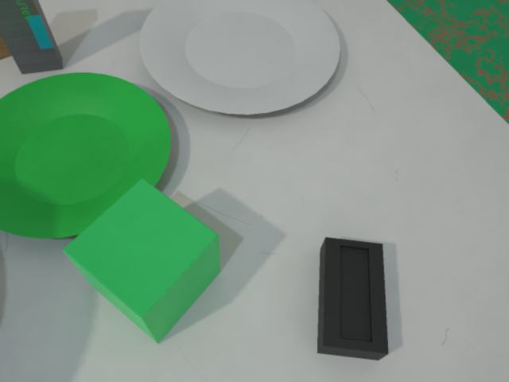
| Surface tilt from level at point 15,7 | 90° |
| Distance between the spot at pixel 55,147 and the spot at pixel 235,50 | 7.4 inches |
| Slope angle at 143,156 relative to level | 24° |
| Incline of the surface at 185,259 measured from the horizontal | 0° |
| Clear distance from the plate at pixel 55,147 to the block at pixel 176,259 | 0.5 inches |
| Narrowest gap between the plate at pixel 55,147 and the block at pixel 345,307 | 5.1 inches |
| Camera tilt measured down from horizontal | 59° |
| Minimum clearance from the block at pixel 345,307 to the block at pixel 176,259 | 2.8 inches |
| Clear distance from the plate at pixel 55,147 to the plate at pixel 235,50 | 0.6 inches |
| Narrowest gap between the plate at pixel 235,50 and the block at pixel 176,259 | 4.1 inches |
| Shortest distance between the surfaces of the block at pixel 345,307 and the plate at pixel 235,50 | 4.9 inches |
